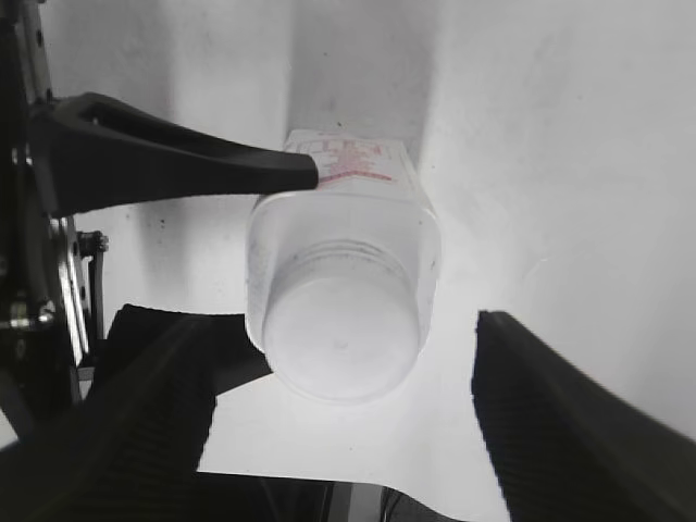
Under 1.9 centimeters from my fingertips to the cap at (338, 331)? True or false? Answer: True.
